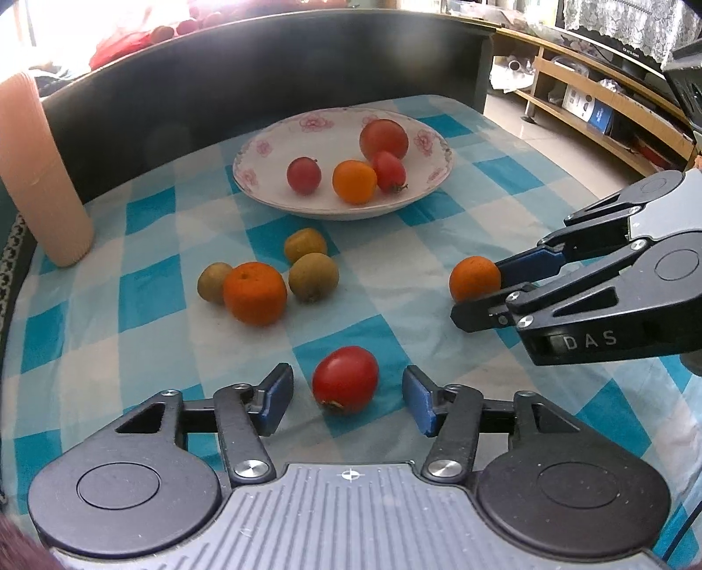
**If a person carried the red tomato seen at (345,380) to the white flowered plate seen at (325,135), would they be moving it farther from the camera or closer to the camera?**
Farther

**Using the orange fruit seen at (254,291) as the baseline, is the white flowered plate seen at (325,135) closer to the camera or farther from it?**
Farther

**Answer up or down. In the frame, which way is the white flowered plate seen at (325,135) from the red tomato seen at (345,380)?**
Up

**Considering only the image's vertical axis, to reach the red tomato seen at (345,380), which way does the orange fruit seen at (254,291) need to move?**
Down

**Is the orange fruit seen at (254,291) too wide relative to a 8 cm gripper opening? Reply YES or NO.**
NO

**Hey, can you tell me if the red tomato seen at (345,380) is narrower than 1 cm? Reply YES or NO.**
NO

